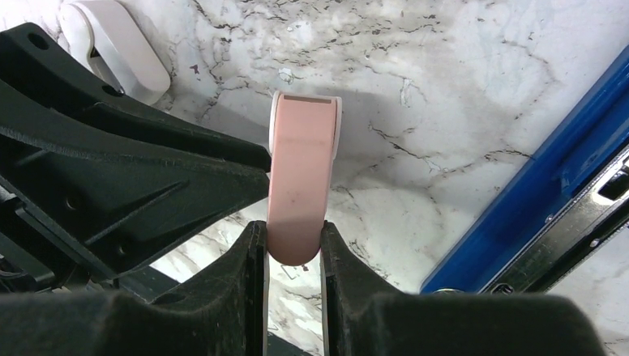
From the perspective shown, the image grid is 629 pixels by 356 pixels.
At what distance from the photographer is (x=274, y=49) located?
0.17 meters

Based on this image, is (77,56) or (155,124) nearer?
(155,124)

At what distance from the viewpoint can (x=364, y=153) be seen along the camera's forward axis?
0.17 meters

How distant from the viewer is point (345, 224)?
7.70 inches

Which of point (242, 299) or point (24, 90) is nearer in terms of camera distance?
point (242, 299)

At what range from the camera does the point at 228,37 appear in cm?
17.8

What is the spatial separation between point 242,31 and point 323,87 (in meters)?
0.05

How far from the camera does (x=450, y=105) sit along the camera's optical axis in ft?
0.46

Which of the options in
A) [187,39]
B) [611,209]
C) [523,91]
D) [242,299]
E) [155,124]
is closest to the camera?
[242,299]

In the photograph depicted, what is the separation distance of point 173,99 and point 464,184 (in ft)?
0.58

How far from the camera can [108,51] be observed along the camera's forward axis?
0.19 meters

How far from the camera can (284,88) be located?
0.574 ft

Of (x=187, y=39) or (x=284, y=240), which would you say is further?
(x=187, y=39)

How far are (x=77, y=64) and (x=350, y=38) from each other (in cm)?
12.1

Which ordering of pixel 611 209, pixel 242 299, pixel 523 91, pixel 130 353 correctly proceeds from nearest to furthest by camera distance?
pixel 130 353
pixel 242 299
pixel 611 209
pixel 523 91

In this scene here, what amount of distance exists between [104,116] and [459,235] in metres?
0.17

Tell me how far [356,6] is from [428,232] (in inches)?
4.20

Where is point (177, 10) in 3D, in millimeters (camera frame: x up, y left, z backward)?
(90, 73, -187)

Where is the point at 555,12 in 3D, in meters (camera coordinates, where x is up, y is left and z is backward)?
(0.052, -0.076, -0.112)

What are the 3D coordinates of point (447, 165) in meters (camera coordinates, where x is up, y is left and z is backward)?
(0.005, -0.057, -0.151)

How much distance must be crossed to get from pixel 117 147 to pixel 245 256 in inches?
2.77

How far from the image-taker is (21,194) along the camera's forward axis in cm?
12.2

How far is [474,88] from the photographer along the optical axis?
0.436ft
